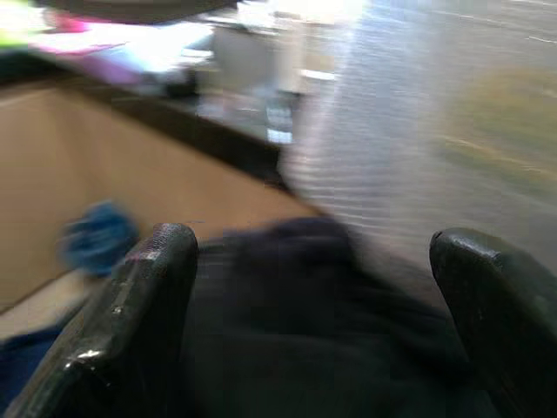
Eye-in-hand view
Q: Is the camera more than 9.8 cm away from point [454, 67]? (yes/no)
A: yes
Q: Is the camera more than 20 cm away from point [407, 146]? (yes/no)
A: yes
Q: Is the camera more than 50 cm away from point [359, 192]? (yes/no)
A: no
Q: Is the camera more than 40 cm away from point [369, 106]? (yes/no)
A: no
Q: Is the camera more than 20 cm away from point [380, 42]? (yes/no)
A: yes
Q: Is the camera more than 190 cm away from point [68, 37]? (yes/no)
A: no
